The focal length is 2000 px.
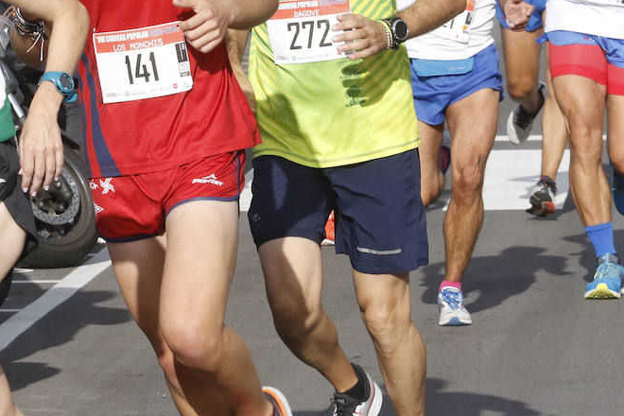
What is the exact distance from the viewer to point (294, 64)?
556cm

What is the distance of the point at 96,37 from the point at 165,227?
495 millimetres

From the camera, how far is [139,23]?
4827mm

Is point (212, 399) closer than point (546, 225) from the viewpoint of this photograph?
Yes

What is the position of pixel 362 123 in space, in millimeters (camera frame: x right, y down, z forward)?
(140, -234, 5532)

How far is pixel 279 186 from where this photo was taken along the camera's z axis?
555cm

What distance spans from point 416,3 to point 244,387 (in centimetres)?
130

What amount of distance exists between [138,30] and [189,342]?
2.50 ft

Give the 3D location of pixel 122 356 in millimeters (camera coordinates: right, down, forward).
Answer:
(-709, 556, 7528)

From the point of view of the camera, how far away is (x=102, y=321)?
8174mm

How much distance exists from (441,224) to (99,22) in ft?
18.4

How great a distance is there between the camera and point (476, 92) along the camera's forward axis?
829 cm

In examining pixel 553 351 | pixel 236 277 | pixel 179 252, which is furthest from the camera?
pixel 236 277

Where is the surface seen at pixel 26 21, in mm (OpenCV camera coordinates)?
(-696, -456, 4889)

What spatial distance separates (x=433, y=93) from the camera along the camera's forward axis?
327 inches

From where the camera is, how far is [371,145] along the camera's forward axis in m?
5.53

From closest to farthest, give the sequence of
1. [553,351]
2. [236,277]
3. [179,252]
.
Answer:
[179,252]
[553,351]
[236,277]

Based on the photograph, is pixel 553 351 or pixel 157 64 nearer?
pixel 157 64

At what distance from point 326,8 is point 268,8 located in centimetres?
59

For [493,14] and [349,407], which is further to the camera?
[493,14]

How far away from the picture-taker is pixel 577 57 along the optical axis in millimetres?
8525

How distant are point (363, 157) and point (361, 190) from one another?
9 centimetres

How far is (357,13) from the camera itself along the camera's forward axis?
17.9 feet
